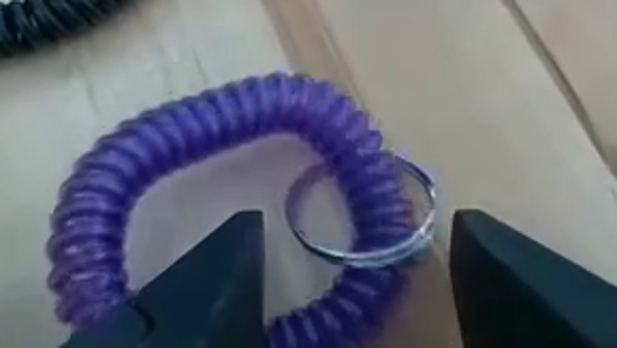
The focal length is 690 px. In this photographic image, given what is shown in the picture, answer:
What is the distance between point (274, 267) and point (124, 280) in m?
0.023

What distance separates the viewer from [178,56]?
0.422ft

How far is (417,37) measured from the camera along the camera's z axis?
0.430 ft

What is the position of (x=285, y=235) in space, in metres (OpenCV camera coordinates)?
(-0.004, 0.010, 0.116)

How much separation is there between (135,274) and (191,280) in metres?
0.035

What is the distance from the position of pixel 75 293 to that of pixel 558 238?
7.7 cm

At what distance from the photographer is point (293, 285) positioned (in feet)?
0.369

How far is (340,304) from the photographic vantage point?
107 mm

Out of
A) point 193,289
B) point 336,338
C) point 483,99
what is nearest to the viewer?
point 193,289

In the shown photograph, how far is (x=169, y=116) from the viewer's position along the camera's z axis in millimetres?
114

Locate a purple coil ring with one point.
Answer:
(225,214)

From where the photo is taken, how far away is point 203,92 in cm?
11.7

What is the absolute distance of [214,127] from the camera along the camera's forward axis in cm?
11.4

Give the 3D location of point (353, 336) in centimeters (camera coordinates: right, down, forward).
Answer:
(0.7, 2.4, 10.7)

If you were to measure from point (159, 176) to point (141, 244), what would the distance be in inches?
0.45

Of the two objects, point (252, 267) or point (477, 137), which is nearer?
point (252, 267)

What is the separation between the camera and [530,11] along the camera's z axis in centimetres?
13.4

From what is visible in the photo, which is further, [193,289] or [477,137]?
[477,137]
